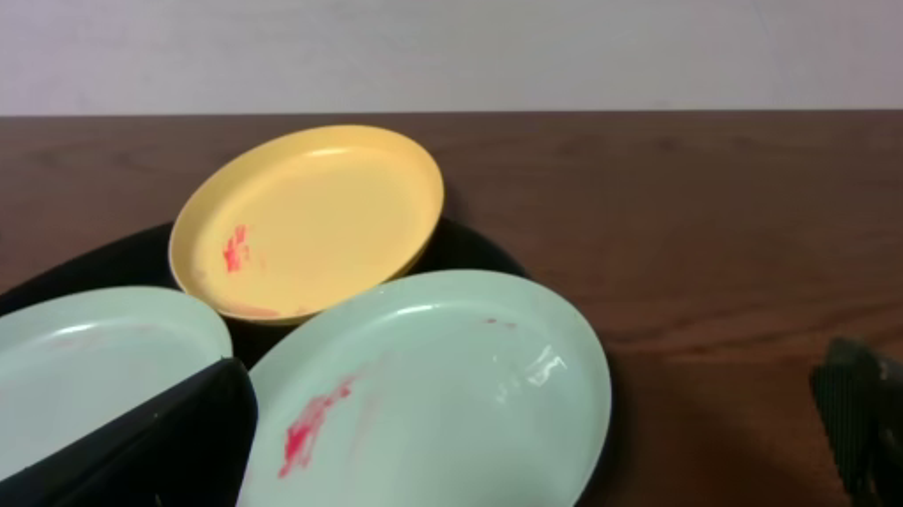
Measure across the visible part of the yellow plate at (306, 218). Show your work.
Physical size ≈ 18.0 cm
Edge pixels: (176, 282), (434, 161)
Size in the image = √((434 - 176)² + (282 - 161)²) = 285 px
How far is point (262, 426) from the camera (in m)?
0.271
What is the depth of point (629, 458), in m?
0.269
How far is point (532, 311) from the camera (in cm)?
30.7
